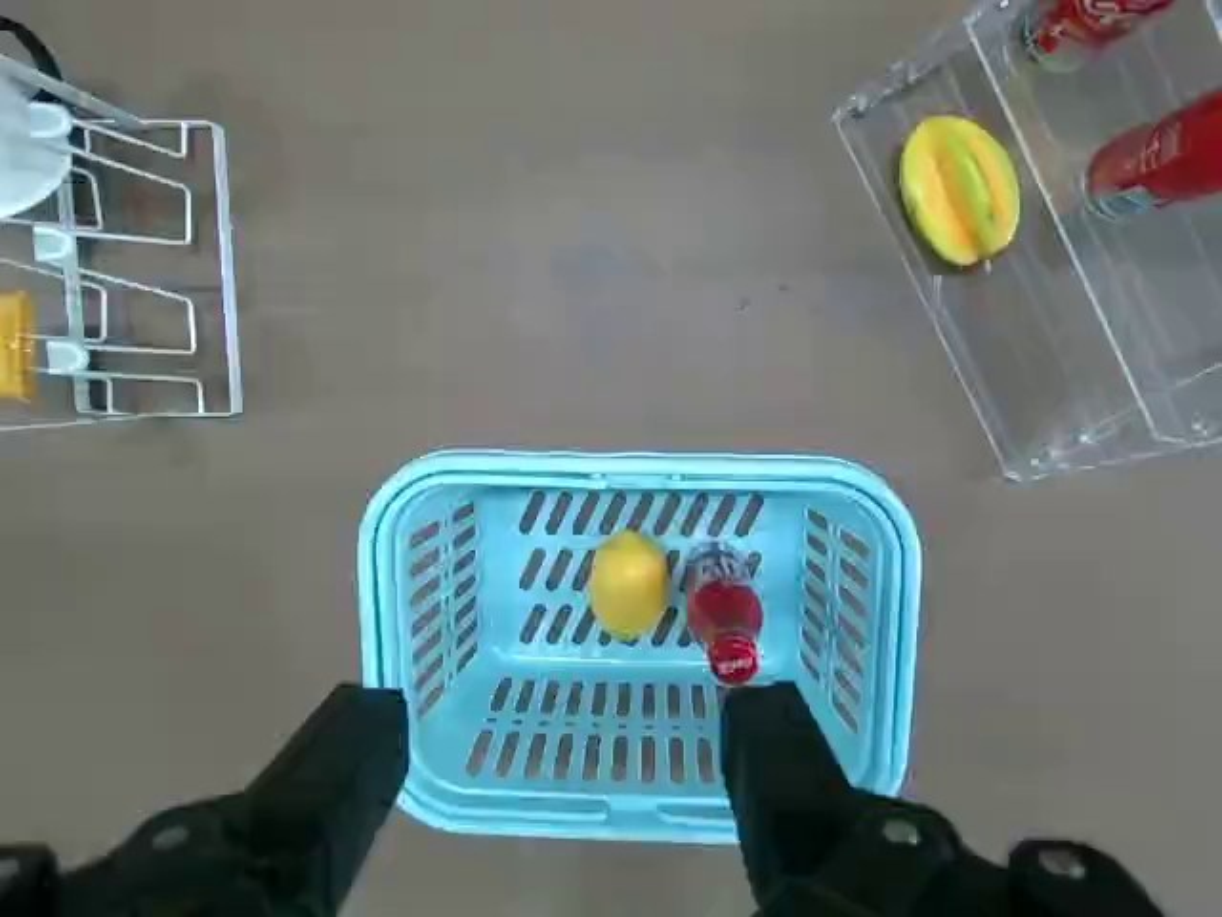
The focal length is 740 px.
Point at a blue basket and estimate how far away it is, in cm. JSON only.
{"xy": [554, 730], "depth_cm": 52.7}
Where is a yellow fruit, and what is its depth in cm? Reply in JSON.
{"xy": [631, 583], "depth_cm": 54.7}
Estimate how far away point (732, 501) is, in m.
0.592
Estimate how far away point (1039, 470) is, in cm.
57.5
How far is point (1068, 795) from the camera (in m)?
0.614
